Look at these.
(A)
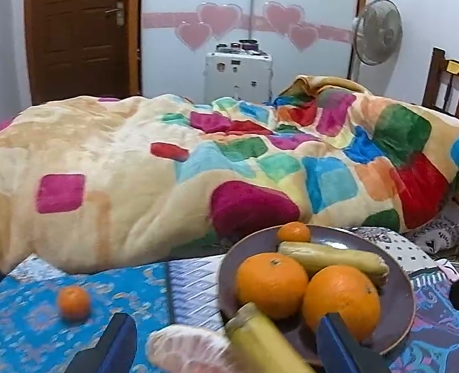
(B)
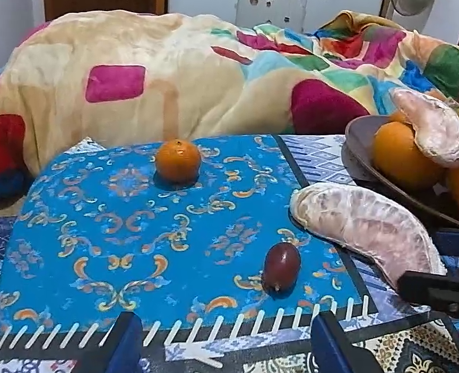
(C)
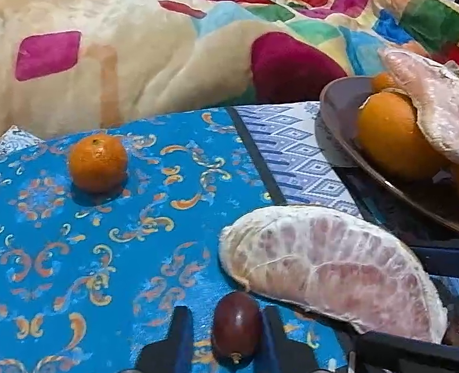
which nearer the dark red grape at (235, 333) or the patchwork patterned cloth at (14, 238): The dark red grape
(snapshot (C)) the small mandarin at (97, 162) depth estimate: 15.9 centimeters
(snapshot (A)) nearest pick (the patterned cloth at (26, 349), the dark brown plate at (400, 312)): The patterned cloth
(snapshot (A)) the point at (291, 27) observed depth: 196.2 centimeters
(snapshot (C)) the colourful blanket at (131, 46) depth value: 38.1 centimeters
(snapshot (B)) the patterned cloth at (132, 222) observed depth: 20.0 centimeters
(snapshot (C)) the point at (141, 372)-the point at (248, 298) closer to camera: The point at (141, 372)
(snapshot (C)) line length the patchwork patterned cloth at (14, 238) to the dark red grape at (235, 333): 12.4 centimeters
